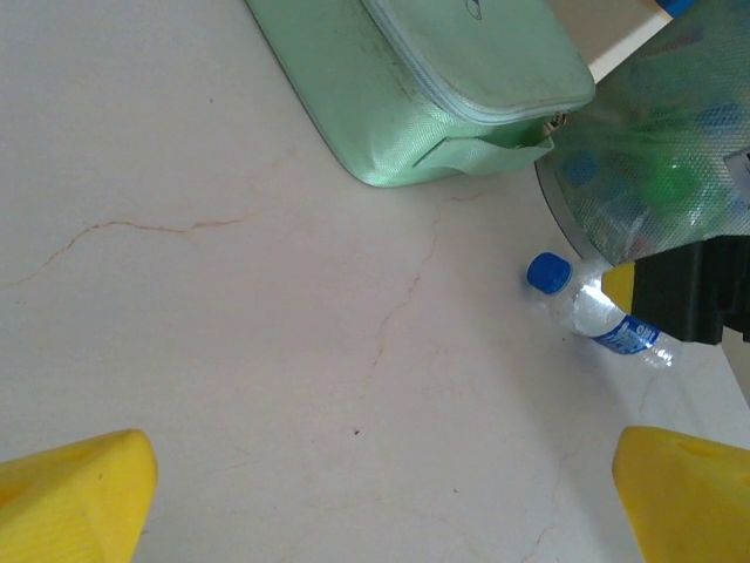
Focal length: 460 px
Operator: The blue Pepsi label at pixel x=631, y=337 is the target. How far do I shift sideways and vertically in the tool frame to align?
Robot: right by 19.6 cm, then down by 12.2 cm
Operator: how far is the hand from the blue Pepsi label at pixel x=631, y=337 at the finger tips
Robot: 32.9 cm
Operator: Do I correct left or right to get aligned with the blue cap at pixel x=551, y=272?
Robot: right
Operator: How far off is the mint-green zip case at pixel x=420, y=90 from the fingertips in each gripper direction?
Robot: right by 2.2 cm, then up by 5.6 cm, then forward by 20.7 cm
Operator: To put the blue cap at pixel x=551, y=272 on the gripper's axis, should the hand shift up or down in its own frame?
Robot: down
